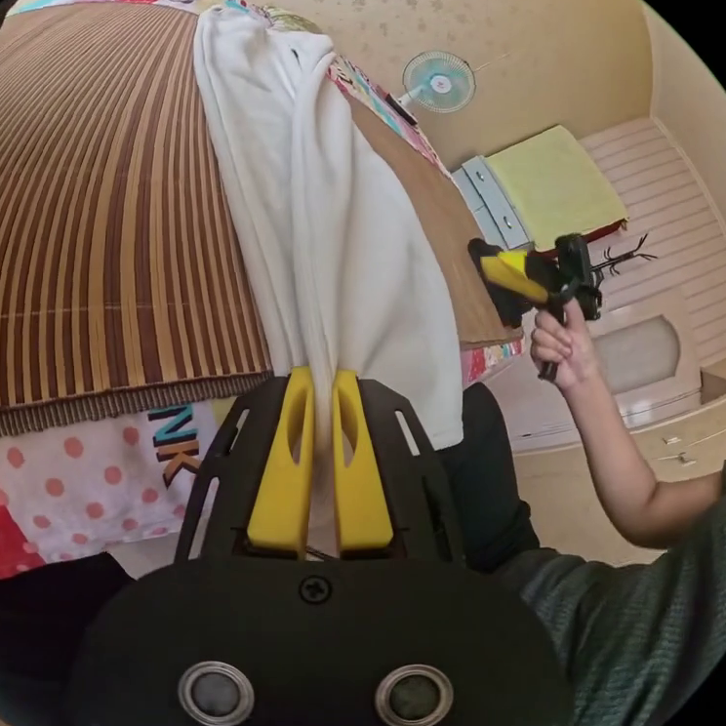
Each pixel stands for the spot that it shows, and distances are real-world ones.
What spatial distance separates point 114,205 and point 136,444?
18.2 centimetres

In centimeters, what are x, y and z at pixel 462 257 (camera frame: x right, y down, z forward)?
(36.2, -37.9, 93.0)

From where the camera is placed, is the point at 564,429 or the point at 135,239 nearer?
the point at 135,239

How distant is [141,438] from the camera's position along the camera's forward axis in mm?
132

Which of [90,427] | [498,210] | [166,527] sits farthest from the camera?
[498,210]

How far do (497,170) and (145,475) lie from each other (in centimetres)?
346.9

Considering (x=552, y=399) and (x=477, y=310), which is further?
(x=552, y=399)

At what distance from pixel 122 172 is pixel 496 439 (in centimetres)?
79.5

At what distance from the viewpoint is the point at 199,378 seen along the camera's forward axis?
0.164m

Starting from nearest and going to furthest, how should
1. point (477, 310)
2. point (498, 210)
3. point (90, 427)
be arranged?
1. point (90, 427)
2. point (477, 310)
3. point (498, 210)

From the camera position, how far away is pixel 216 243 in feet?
0.662

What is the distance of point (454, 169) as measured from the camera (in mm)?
2523

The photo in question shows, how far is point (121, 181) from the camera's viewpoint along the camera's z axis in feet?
0.457

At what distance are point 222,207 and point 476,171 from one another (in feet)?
10.225

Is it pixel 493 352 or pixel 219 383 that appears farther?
pixel 493 352

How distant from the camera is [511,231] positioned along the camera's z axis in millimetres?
2308

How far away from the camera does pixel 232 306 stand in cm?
20.0

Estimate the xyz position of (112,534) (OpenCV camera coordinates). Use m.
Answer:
(-0.163, 0.114, 0.110)

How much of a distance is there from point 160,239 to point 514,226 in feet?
9.643

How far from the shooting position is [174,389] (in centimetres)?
15.0

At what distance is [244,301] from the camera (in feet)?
0.689

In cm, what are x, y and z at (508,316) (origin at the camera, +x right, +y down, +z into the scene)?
(64.7, -20.6, 113.0)

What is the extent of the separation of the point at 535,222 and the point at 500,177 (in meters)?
0.621
